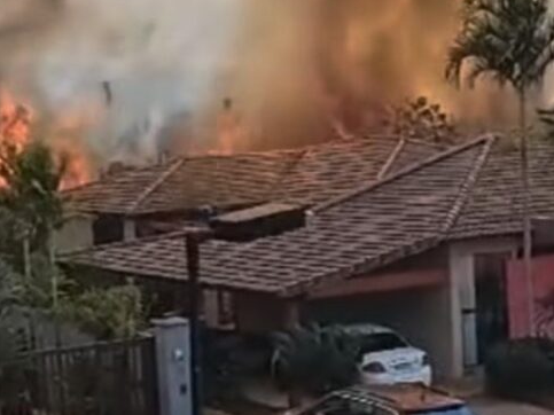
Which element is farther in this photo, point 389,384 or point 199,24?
point 199,24

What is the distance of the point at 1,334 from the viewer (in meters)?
11.9

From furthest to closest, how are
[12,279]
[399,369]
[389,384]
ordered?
[399,369] > [389,384] > [12,279]

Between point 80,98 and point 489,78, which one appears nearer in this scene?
point 489,78

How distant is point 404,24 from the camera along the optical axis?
58.2m

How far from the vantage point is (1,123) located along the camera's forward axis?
4842cm

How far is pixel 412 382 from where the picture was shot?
23.6 m

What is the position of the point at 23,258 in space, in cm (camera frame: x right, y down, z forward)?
(-433, 87, 2691)

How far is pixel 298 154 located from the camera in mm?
40455

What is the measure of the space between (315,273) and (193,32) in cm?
2831

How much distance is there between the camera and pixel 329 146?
40423 mm

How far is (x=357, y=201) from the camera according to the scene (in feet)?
101

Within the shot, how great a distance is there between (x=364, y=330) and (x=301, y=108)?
30168 mm

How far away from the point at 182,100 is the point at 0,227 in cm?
2681

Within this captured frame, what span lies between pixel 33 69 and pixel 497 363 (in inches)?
1105

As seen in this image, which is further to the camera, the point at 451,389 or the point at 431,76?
the point at 431,76

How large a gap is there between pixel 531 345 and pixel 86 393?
27.6 feet

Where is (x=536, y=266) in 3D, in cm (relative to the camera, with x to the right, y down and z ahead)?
(487, 111, 2965)

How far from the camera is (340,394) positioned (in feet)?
65.0

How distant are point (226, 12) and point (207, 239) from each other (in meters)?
38.3

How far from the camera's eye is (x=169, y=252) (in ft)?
100

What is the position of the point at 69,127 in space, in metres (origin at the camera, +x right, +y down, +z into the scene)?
(-6.67, -2.56, 50.61)

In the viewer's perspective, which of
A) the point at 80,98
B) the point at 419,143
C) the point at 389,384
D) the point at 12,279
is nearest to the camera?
the point at 12,279
